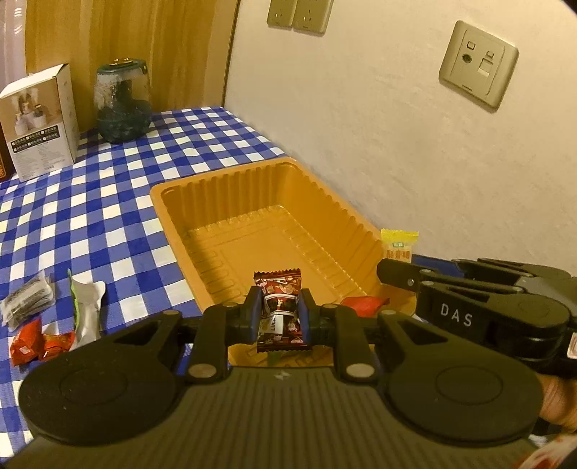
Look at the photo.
point column 122, row 246 z distance from camera: 30.1 cm.
point column 151, row 393 z distance from camera: 4.8 cm.
point column 204, row 47 z distance from camera: 53.5 cm.
